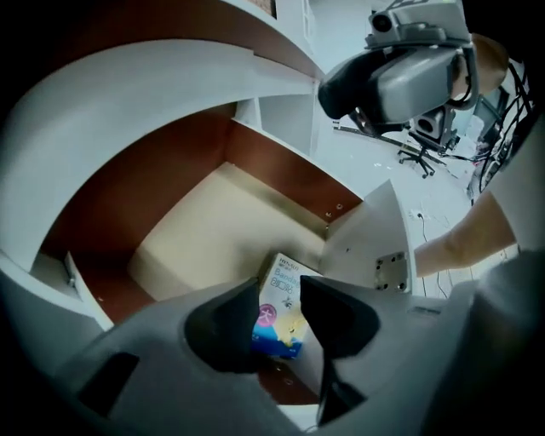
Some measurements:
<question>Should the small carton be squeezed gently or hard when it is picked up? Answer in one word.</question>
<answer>Gently</answer>
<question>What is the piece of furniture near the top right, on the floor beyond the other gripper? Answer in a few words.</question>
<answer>A wheeled office chair</answer>
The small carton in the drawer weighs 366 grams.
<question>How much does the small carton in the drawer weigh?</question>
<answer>The small carton weighs 366 grams.</answer>
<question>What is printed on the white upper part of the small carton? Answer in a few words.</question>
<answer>Dark lettering</answer>
<question>Estimate the camera's range to the small box at (x=283, y=291). Reply in plain English.</question>
<answer>The range from the camera to the small box at (x=283, y=291) is 0.174 m.</answer>
